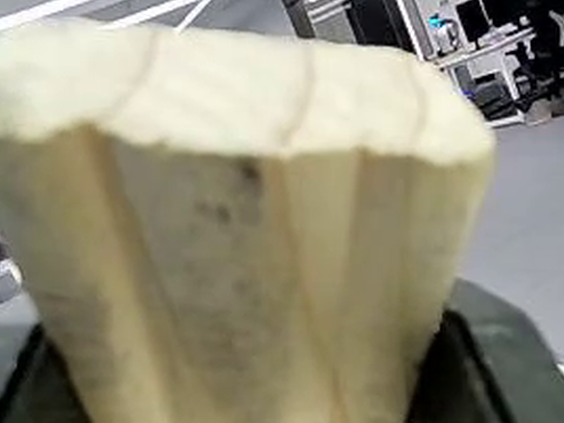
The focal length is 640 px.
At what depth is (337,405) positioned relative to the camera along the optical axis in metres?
0.08

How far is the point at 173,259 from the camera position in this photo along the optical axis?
6.2cm

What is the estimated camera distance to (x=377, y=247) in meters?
0.06

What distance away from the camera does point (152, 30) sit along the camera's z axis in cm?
6.6

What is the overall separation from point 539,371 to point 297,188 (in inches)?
1.32

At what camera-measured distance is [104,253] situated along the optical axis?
6.2 centimetres

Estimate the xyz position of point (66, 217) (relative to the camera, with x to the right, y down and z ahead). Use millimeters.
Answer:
(-20, 1, 60)

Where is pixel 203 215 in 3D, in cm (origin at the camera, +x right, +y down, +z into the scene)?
(-0.7, 0.0, 5.9)

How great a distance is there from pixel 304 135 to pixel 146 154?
1.4cm

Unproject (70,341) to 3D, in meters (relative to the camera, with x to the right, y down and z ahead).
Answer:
(-0.023, 0.015, 0.070)

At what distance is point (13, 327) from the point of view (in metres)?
0.07

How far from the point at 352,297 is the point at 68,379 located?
0.04 meters

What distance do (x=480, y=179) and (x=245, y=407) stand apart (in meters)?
0.04

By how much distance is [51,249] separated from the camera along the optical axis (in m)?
0.06

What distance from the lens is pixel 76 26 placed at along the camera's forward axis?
0.07m

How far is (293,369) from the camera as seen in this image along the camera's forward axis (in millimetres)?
71
